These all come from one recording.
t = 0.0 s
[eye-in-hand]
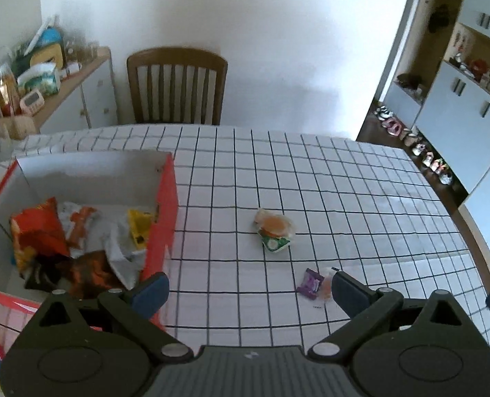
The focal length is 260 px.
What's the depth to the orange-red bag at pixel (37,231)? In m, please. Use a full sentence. From the viewpoint of this photo, the orange-red bag at pixel (37,231) is 0.230m away.
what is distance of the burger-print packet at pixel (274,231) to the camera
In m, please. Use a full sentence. Seen from the camera, the burger-print packet at pixel (274,231) lies at a depth of 0.333m.
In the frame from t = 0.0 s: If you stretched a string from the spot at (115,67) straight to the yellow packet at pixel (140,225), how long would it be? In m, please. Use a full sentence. Measured in 3D, the distance from the spot at (115,67) to the yellow packet at pixel (140,225) is 0.958m.
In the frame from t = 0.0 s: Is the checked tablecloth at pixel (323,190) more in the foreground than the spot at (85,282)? no
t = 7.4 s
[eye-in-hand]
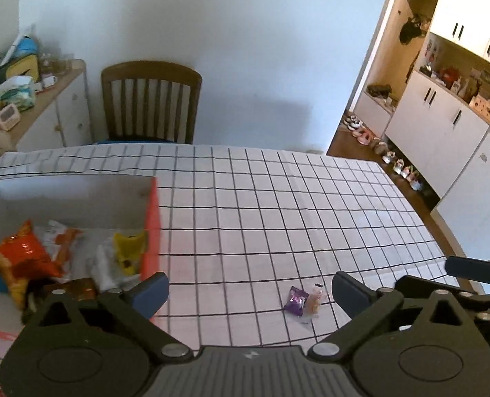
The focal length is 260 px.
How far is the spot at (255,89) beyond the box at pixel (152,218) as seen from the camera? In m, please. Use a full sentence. The camera's distance to the spot at (255,89) is greater than its distance to the box at pixel (152,218) by 0.801m.
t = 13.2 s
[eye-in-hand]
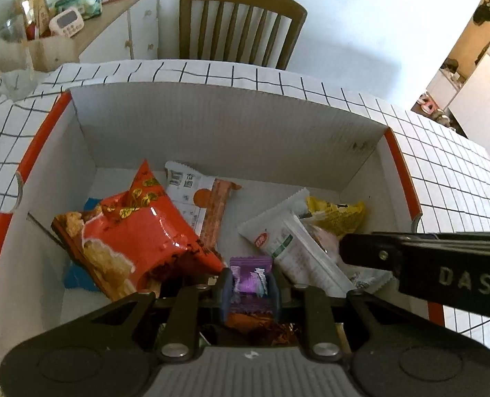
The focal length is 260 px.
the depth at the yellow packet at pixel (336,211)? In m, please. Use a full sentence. The estimated depth of the yellow packet at pixel (336,211) from the camera is 0.205m.
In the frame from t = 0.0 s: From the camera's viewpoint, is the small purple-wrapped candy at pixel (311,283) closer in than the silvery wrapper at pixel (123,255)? no
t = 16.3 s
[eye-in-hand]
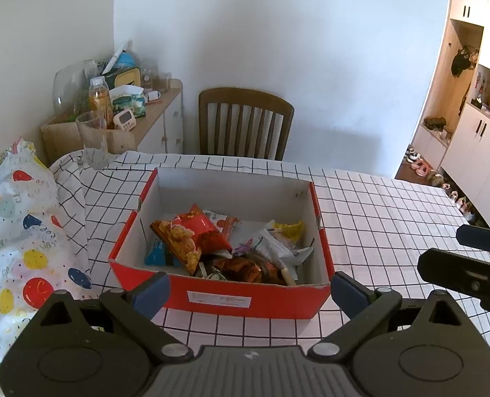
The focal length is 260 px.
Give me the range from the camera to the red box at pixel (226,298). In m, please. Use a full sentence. Measured from the camera, the red box at pixel (226,298) is 0.292m away.
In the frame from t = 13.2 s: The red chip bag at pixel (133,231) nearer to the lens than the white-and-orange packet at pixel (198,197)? yes
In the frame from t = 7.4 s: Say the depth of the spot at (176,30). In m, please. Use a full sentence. From where the picture was taken, the spot at (176,30) is about 0.822m away.
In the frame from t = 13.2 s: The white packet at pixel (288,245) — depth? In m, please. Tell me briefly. The white packet at pixel (288,245) sits 0.190m from the camera.
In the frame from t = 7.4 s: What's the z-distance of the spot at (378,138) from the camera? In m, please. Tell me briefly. The spot at (378,138) is at a depth of 2.311m.
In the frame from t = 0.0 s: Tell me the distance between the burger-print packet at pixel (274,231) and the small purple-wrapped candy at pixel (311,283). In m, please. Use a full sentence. Going straight from the burger-print packet at pixel (274,231) to the small purple-wrapped candy at pixel (311,283) covers 0.083m.
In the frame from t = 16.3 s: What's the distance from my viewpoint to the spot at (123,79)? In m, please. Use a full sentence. The estimated depth of the spot at (123,79) from the camera is 0.793m.
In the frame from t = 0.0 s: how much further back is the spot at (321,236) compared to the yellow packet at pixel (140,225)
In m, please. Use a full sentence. How much farther the spot at (321,236) is than the yellow packet at pixel (140,225) from the camera: 0.065m.
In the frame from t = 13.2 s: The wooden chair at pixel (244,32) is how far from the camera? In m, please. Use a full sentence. The camera depth at the wooden chair at pixel (244,32) is 0.792m.
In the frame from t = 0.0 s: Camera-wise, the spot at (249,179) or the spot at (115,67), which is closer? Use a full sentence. Comparing the spot at (249,179) with the spot at (115,67), the nearer to the camera is the spot at (249,179).
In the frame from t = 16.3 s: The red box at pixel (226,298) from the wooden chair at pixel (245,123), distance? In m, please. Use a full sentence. The estimated distance from the wooden chair at pixel (245,123) to the red box at pixel (226,298) is 1.007m.
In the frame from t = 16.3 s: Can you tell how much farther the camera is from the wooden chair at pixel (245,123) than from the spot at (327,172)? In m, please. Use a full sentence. The wooden chair at pixel (245,123) is farther from the camera than the spot at (327,172) by 0.531m.
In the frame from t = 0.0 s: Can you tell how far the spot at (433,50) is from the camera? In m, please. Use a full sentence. The spot at (433,50) has a depth from the camera of 1.872m.
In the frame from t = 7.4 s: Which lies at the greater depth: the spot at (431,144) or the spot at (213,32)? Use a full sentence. Comparing the spot at (213,32) and the spot at (431,144), the more distant object is the spot at (431,144).
